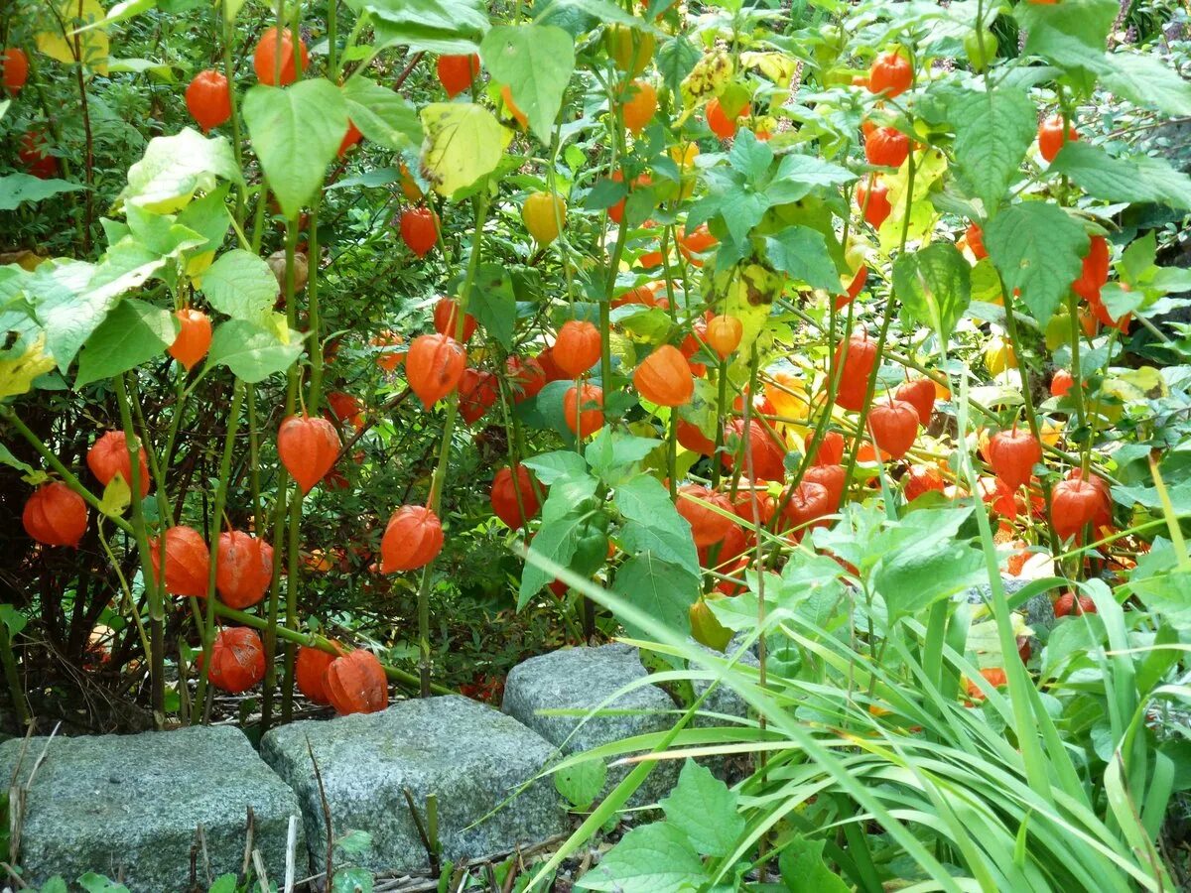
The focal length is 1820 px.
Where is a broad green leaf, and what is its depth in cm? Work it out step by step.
Position in the image: (296, 136)
Edge pixels: (290, 216), (299, 81)
Span in pixels = √((299 - 290)² + (216 - 81)²) = 135 px
True span ≈ 7.7 cm
Distance = focal length × true span / span in pixels = 1820 × 7.7 / 135 = 103.8 cm
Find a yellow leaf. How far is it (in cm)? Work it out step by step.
Position in the image: (460, 144)
Edge pixels: (435, 191), (482, 107)
Span in pixels = √((482 - 435)² + (191 - 107)²) = 96 px
True span ≈ 6.2 cm
Distance = focal length × true span / span in pixels = 1820 × 6.2 / 96 = 117.5 cm
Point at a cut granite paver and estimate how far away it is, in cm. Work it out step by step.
Position in the image: (423, 768)
Edge pixels: (261, 754), (554, 790)
Span in pixels = √((554 - 261)² + (790 - 754)²) = 295 px
True span ≈ 19.8 cm
Distance = focal length × true span / span in pixels = 1820 × 19.8 / 295 = 122.2 cm
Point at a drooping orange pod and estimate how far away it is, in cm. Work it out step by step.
Position in the image: (308, 447)
Edge pixels: (305, 415), (310, 490)
Span in pixels = √((310 - 305)² + (490 - 415)²) = 75 px
True span ≈ 5.1 cm
Distance = focal length × true span / span in pixels = 1820 × 5.1 / 75 = 123.8 cm
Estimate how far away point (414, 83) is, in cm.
148.8
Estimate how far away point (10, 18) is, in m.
1.266
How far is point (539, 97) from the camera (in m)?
1.077
